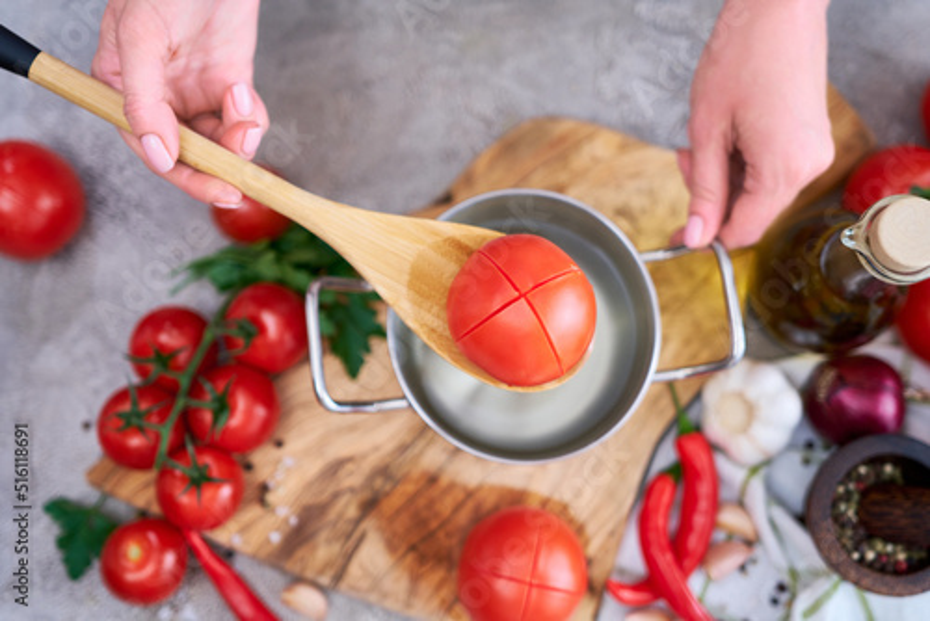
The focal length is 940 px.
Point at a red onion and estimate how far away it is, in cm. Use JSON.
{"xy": [854, 398], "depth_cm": 52.3}
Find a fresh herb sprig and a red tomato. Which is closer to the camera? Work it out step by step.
Fresh herb sprig: at (298, 276), depth: about 54.7 cm
Red tomato: at (521, 311), depth: about 41.8 cm
Depths: 41.8 < 54.7
Answer: red tomato
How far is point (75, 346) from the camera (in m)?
0.610
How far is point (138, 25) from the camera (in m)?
0.469
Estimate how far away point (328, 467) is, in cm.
54.8
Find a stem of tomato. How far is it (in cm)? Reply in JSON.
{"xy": [188, 382], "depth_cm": 53.0}
